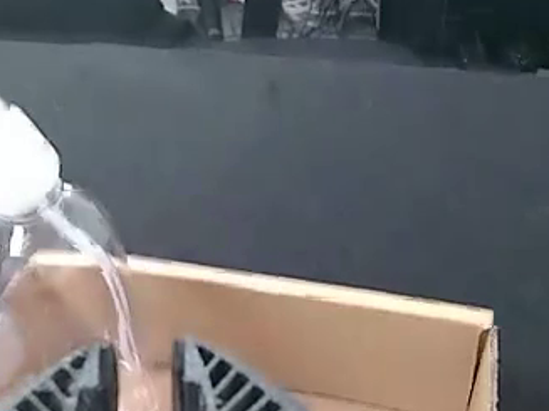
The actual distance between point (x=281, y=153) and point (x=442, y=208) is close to 0.08 metres.
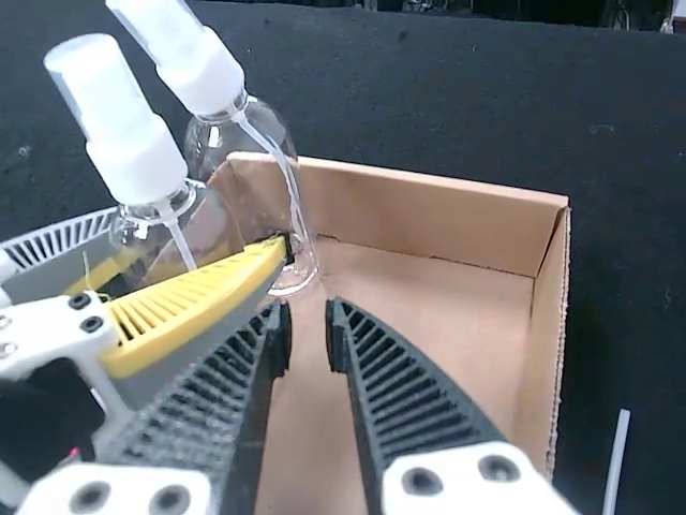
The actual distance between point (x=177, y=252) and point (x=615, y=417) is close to 0.17 metres.
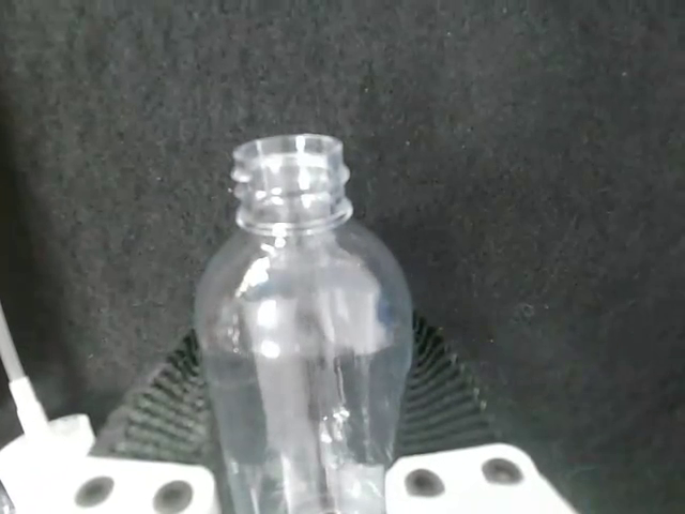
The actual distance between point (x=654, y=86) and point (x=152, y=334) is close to 0.15 metres.
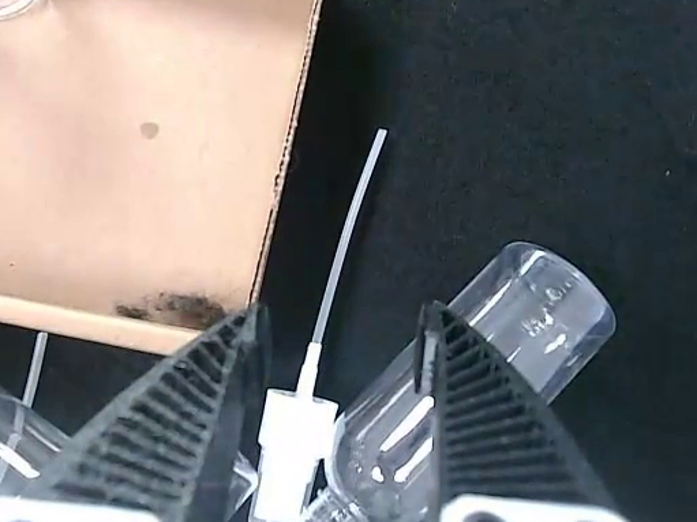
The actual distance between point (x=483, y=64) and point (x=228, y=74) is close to 0.09 metres.
